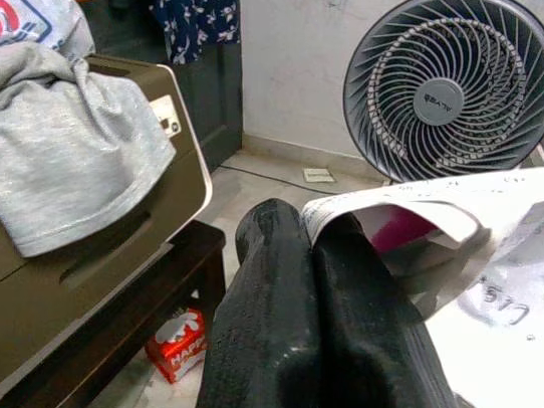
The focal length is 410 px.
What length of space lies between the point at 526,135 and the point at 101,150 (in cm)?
48.1

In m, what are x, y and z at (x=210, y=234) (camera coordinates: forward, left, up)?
(0.669, 0.102, -0.051)

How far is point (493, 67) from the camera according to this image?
0.49 meters

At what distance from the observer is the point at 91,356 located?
0.49 metres

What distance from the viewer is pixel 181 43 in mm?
1038

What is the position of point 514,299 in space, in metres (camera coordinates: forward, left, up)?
(0.104, -0.061, -0.024)

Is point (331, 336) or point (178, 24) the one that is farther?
point (178, 24)

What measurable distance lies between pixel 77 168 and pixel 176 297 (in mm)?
290

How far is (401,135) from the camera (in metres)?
0.56

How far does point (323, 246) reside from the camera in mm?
73

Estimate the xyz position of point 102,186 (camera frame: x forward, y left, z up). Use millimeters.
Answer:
(370, 154, 16)

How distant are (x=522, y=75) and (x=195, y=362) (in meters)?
0.81

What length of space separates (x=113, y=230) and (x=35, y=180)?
0.350 feet

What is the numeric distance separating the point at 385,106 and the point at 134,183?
0.35m

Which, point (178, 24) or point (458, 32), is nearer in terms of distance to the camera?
point (458, 32)

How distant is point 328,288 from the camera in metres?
0.07

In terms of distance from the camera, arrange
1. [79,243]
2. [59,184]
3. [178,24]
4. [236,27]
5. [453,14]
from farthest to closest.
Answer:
[236,27] → [178,24] → [453,14] → [79,243] → [59,184]

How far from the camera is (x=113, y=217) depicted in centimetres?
38.4

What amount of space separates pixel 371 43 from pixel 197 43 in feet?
2.13

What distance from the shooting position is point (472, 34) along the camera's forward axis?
0.48m

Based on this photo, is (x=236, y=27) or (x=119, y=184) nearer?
(x=119, y=184)

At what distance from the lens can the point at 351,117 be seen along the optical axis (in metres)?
0.58

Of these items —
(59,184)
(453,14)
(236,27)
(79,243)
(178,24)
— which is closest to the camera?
(59,184)
